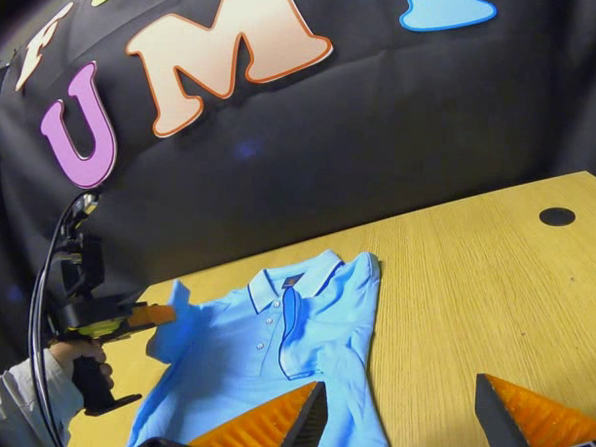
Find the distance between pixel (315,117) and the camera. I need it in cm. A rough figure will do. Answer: Roughly 48cm.
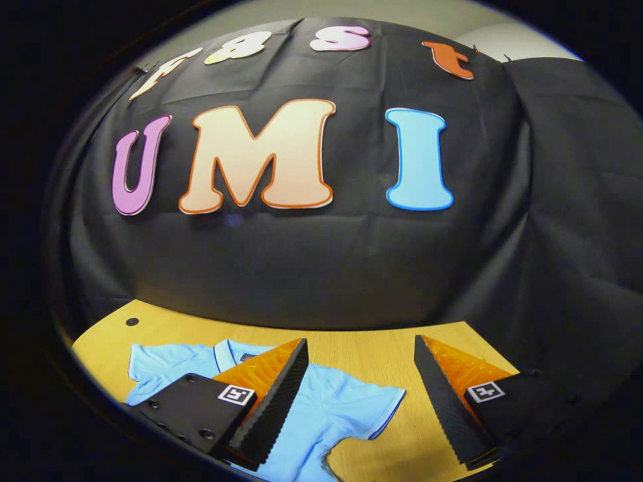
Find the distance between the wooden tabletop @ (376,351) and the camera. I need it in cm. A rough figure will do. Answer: Roughly 39cm.
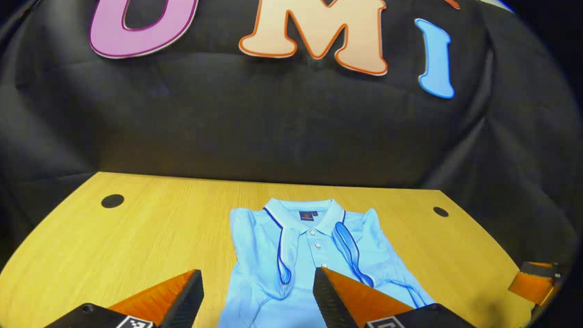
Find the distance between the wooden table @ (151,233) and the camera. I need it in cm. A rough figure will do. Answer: Roughly 29cm.
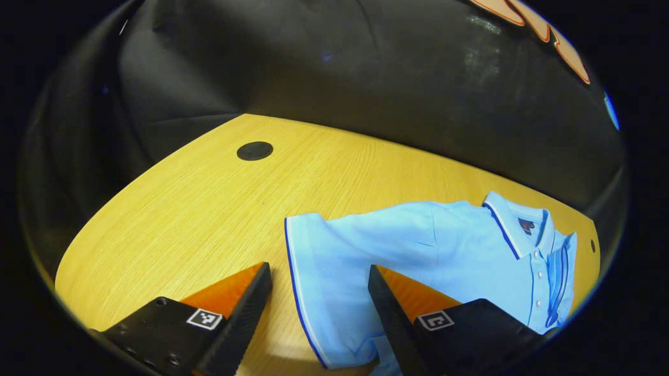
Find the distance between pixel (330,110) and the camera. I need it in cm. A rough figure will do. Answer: Roughly 31cm.
